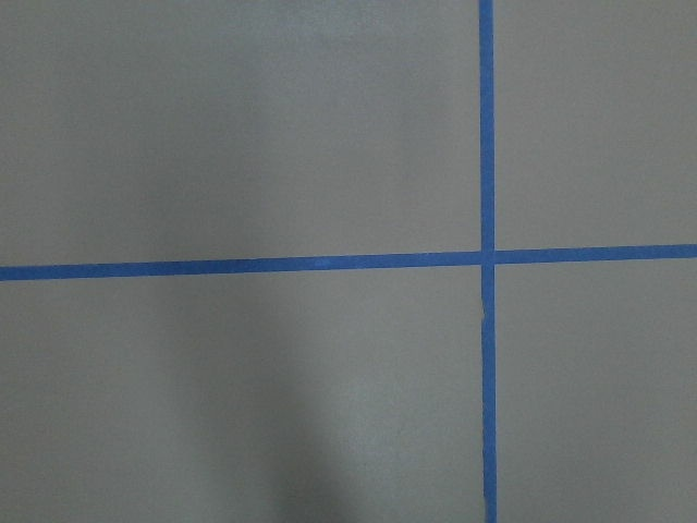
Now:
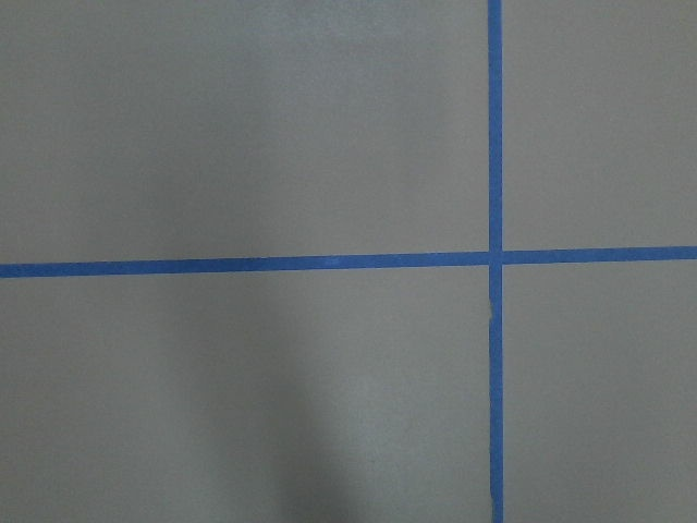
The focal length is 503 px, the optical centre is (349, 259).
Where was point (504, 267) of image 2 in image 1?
[496, 267]
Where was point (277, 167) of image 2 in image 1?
[265, 166]
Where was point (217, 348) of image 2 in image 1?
[206, 350]
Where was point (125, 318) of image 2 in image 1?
[112, 321]
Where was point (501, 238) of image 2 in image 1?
[493, 237]
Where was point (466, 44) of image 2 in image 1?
[457, 40]
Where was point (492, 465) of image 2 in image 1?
[486, 467]
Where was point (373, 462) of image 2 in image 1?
[365, 465]
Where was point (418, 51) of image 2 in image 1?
[408, 48]
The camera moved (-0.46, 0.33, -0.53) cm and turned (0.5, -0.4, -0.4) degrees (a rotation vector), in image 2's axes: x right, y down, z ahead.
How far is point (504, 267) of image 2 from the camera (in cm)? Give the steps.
Same point in image 1: (496, 267)
Lens distortion: small
Corrected for the turn = (496, 267) rotated by (-0.5, 0.4, 0.4) degrees = (500, 272)
Parallax in y = 272 - 267 = 5 px, too small to triangulate
Depth: about 37.3 cm
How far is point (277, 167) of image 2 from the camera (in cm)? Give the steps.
Same point in image 1: (265, 166)
Lens distortion: small
Corrected for the turn = (265, 166) rotated by (-0.5, 0.4, 0.4) degrees = (269, 170)
Parallax in x = 269 - 277 = -8 px, too small to triangulate
Depth: about 36.5 cm
